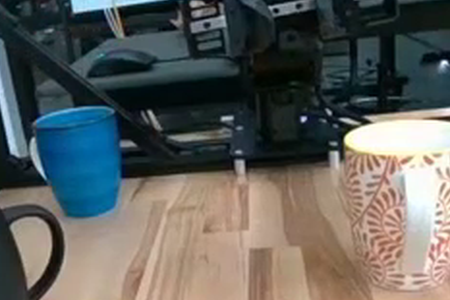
If a bug swapped left and right in a detector, which object would it wrongly call the left one, the yellow-rimmed white mug at pixel (406, 155) or the blue mug at pixel (76, 144)? Return JSON.
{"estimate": "the yellow-rimmed white mug"}
If this photo were cut into a left photo and a right photo, which one, left or right, would the yellow-rimmed white mug at pixel (406, 155) mostly be missing from? Return JSON.
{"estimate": "left"}
If they were matching objects, which would take up fewer pixels in this wrist-camera shot, the yellow-rimmed white mug at pixel (406, 155) or the blue mug at pixel (76, 144)? Return JSON.
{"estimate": "the blue mug"}
